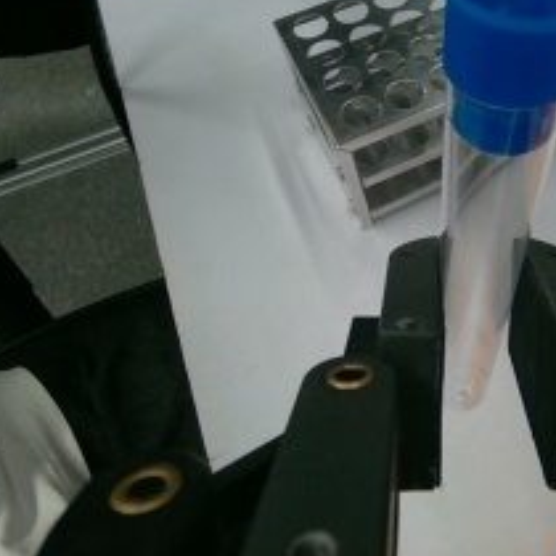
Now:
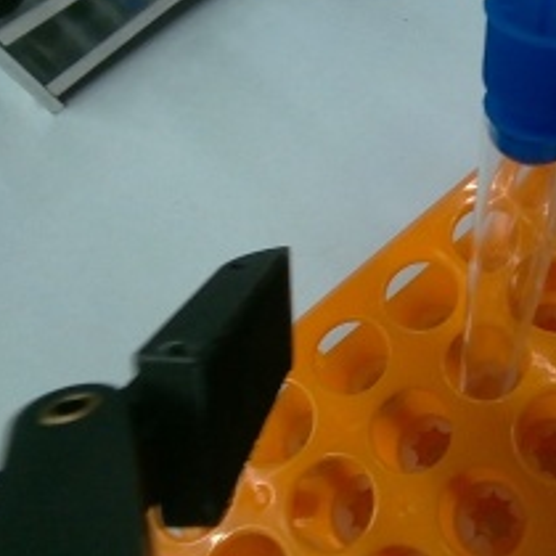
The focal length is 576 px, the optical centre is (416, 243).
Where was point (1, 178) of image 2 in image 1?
[317, 275]
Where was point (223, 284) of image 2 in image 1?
on the gripper
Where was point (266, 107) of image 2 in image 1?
hidden
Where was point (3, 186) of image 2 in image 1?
[319, 284]
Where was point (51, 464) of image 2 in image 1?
on the gripper
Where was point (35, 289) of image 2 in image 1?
hidden
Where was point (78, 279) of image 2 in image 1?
hidden
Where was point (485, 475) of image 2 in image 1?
out of view
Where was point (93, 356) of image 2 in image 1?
hidden
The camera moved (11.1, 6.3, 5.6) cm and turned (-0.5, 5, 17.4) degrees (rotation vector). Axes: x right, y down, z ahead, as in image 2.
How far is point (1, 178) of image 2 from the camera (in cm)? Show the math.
Match in image 1: (317, 275)
Lens distortion: small
With the camera's turn undone = (317, 275) rotated by (0.5, -5, -17.4) degrees = (279, 307)
Shift in x = 279 - 1 = 278 px
Pixels from centre = 279 - 416 = -137 px
Depth = (focal length * move right - pixels from centre * move ahead) / shift = (576 * 11.1 - (-137) * 5.6) / 278 = (6393.6 - (-767.2)) / 278 = 7160.8 / 278 = 25.8 cm
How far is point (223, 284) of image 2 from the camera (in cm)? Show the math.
Match in image 1: it moves with the camera, so can't triangulate
Estimated depth: about 8.2 cm
